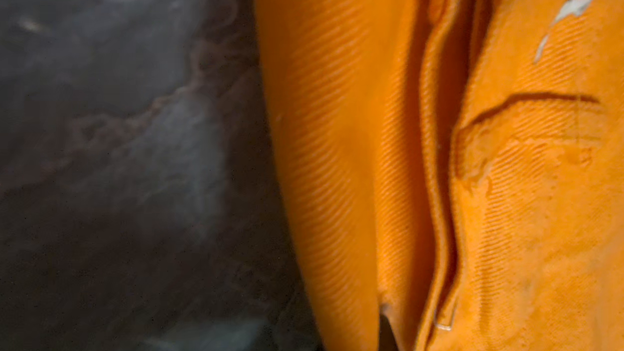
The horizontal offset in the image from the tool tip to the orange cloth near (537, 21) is 4.4 cm to the right.
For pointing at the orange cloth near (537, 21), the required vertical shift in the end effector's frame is up.
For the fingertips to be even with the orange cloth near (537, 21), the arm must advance 2.2 cm.
